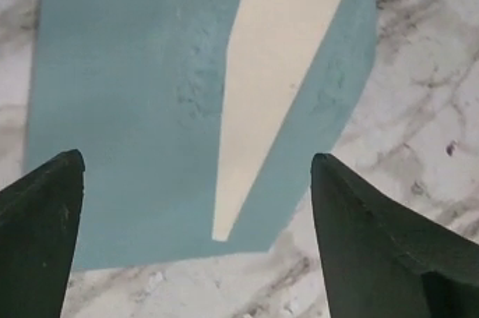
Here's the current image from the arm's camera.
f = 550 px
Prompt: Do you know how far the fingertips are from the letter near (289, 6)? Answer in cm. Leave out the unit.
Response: 13

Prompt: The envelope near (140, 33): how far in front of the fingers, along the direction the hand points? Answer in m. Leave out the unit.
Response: 0.09

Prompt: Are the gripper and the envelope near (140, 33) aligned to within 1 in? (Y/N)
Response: N

